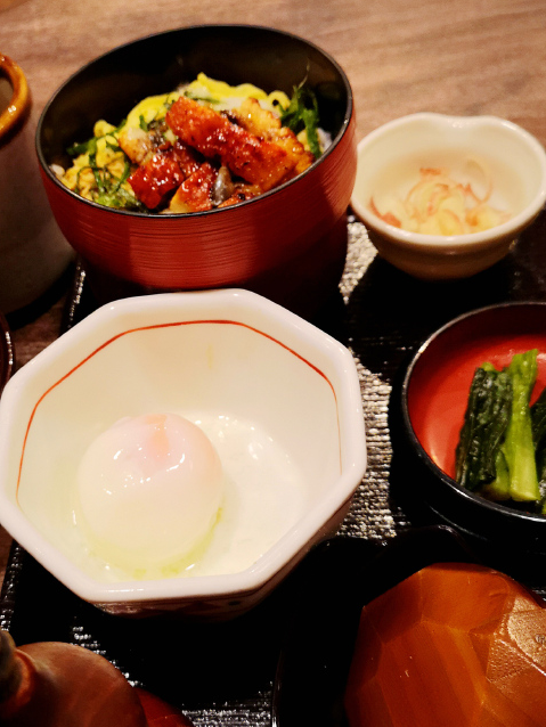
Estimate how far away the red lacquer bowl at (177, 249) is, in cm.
39.0
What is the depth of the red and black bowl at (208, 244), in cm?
39.0
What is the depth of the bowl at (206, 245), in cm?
39.0
